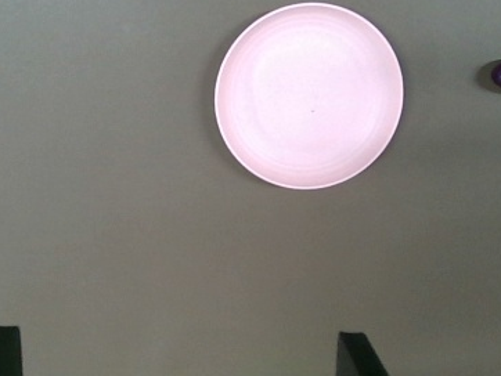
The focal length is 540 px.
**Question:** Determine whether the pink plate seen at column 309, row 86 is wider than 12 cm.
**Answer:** Yes.

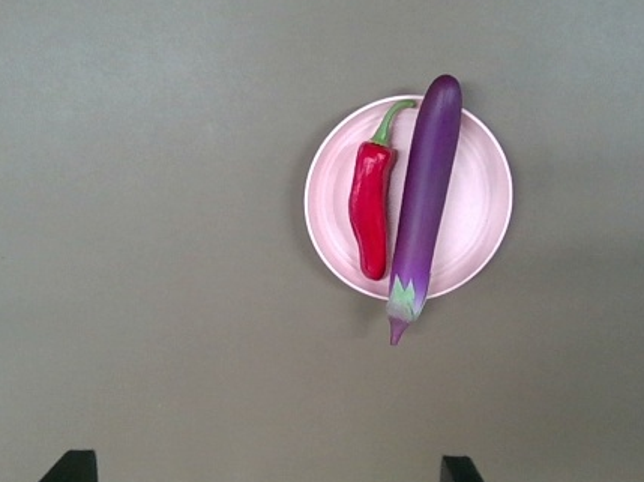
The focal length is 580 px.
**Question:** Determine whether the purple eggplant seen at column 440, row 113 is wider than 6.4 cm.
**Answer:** No.

